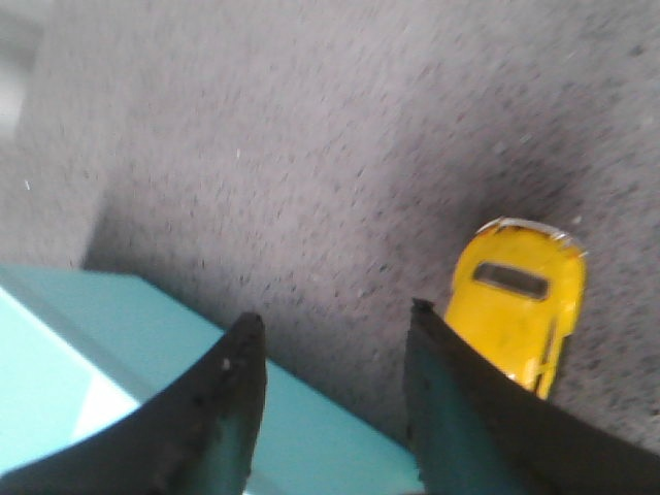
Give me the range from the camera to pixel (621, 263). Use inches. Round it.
8 in
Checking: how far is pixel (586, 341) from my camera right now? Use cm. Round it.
20 cm
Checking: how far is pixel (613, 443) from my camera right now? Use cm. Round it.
6 cm
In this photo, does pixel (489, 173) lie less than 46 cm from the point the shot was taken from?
Yes
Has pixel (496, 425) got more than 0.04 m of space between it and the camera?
Yes
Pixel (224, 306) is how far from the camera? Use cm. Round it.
28 cm
